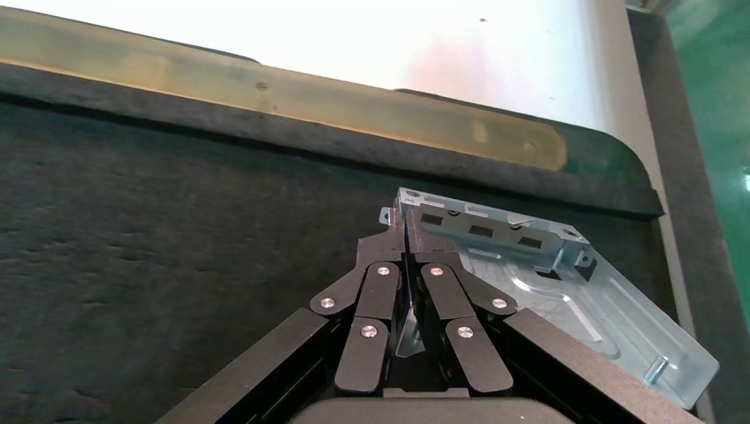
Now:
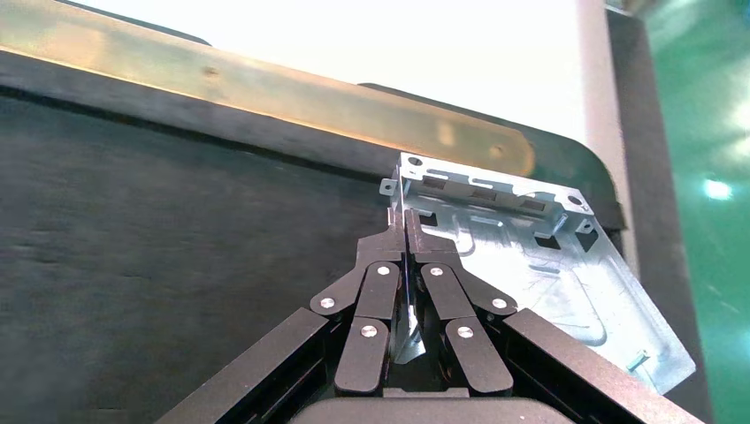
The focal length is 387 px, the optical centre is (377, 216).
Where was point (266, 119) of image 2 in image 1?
[315, 126]
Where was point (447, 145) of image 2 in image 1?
[482, 142]
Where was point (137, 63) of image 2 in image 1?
[198, 82]
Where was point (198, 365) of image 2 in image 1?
hidden
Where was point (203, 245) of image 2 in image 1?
[266, 241]
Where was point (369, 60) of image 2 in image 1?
[401, 69]
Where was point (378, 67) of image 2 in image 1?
[409, 75]
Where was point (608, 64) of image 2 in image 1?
[633, 59]
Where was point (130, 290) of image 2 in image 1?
[204, 282]
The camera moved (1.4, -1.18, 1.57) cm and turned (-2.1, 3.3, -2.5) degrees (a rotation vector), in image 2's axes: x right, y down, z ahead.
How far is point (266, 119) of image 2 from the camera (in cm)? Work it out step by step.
In image 1: (315, 126)
Lens distortion: small
With the camera's turn undone = (315, 126) rotated by (2.1, -3.3, 2.5) degrees = (296, 107)
Shift in x = 296 - 266 = 30 px
Pixels from centre = 296 - 377 = -81 px
Depth = (focal length * move right - pixels from centre * move ahead) / shift = (387 * 1.4 - (-81) * 1.57) / 30 = (541.8 - (-127.17)) / 30 = 668.97 / 30 = 22.3 cm
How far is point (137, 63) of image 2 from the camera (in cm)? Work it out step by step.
In image 1: (198, 82)
Lens distortion: small
With the camera's turn undone = (198, 82) rotated by (2.1, -3.3, 2.5) degrees = (174, 53)
Shift in x = 174 - 137 = 37 px
Pixels from centre = 174 - 377 = -203 px
Depth = (focal length * move right - pixels from centre * move ahead) / shift = (387 * 1.4 - (-203) * 1.57) / 37 = (541.8 - (-318.71)) / 37 = 860.51 / 37 = 23.3 cm
